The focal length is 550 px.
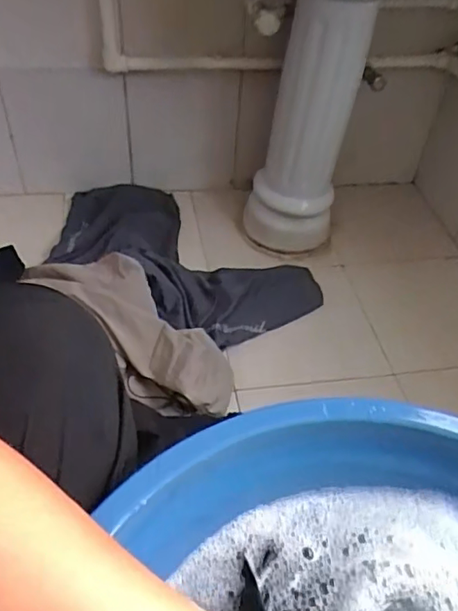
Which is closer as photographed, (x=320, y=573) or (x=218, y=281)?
(x=320, y=573)

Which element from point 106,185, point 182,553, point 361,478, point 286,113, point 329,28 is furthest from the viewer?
point 106,185

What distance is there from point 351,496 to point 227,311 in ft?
2.02

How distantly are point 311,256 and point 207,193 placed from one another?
33.6 cm

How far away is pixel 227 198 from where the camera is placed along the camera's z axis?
4.377 feet

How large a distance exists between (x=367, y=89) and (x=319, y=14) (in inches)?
10.95

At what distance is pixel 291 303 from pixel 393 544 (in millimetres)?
675

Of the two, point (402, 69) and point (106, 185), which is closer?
point (402, 69)

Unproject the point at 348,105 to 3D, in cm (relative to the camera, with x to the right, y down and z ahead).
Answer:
(22.6, -37.8, 103.5)

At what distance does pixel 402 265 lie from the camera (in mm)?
1196

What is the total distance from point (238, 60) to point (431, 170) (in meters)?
0.48

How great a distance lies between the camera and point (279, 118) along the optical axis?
105.2 cm

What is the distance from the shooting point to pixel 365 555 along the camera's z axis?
444 mm

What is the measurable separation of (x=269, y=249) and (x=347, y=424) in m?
0.82

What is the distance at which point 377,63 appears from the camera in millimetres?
1166

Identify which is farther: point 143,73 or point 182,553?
point 143,73

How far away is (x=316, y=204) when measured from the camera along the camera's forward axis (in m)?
1.16

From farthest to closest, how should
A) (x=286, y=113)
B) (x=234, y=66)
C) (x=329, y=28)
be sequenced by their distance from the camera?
(x=234, y=66)
(x=286, y=113)
(x=329, y=28)

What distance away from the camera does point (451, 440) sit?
1.475 ft

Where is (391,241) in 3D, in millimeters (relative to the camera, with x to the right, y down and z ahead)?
(353, -139, 1197)

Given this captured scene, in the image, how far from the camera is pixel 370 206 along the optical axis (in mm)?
1186

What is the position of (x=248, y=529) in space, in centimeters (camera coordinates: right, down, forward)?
(1.6, 18.2, 45.4)

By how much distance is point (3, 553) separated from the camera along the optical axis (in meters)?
0.28
